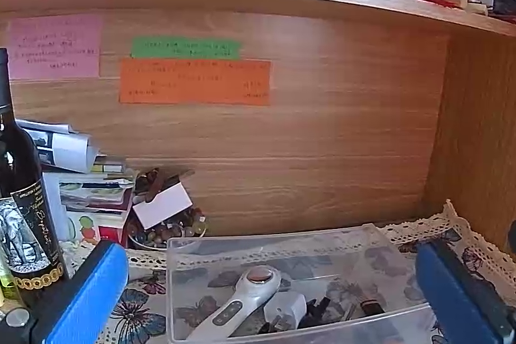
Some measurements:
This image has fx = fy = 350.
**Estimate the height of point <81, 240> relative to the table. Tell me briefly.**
Its height is 0.050 metres.

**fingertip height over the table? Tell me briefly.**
The drop is 0.220 metres.

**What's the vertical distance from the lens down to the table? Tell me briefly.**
The camera is at 0.295 metres.

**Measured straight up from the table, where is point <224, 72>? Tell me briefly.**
Its height is 0.229 metres.

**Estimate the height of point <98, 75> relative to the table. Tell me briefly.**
It's 0.224 metres up.

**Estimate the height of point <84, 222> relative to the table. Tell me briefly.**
It's 0.075 metres up.

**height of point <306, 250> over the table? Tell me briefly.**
Its height is 0.000 metres.

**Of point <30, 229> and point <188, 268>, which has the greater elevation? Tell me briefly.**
Point <30, 229> is higher.

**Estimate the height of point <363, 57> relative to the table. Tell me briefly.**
It's 0.263 metres up.

